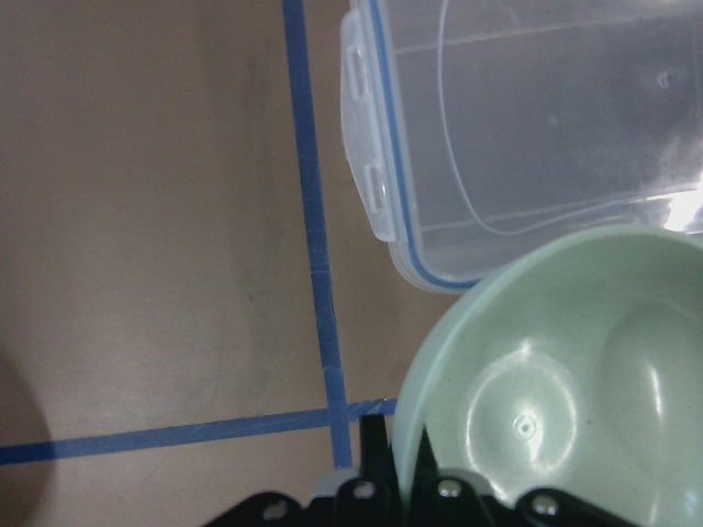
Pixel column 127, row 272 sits 25.4 centimetres from the camera.
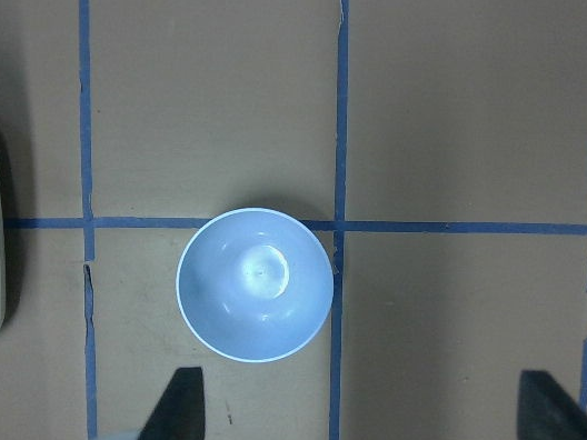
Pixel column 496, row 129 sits 47.2 centimetres from the camera.
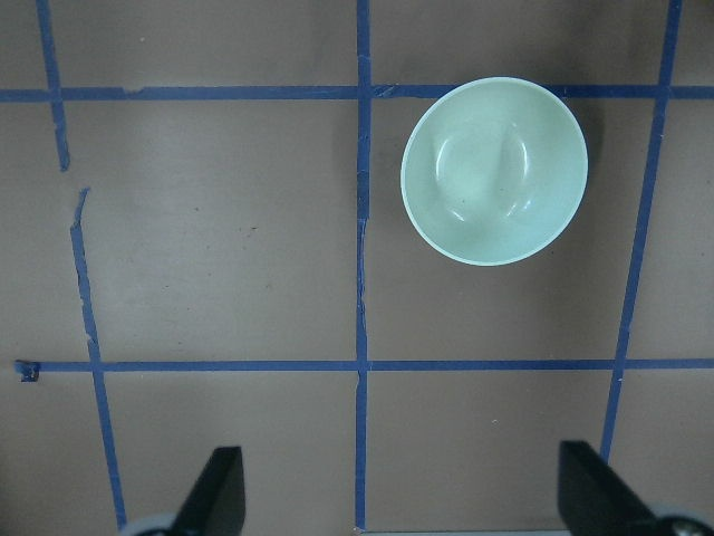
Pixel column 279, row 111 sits 41.6 centimetres from the camera.
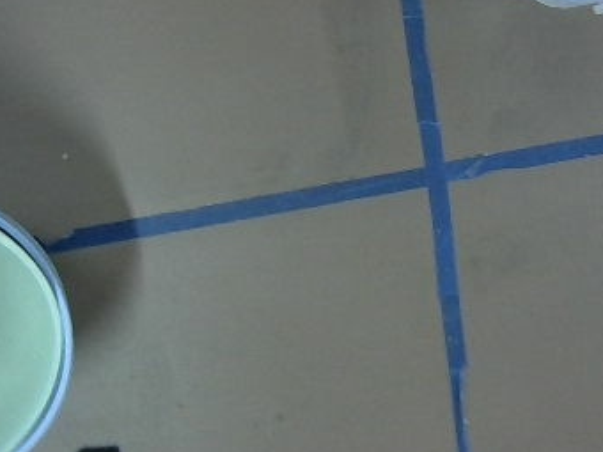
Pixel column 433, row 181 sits 40.0 centimetres from the camera.
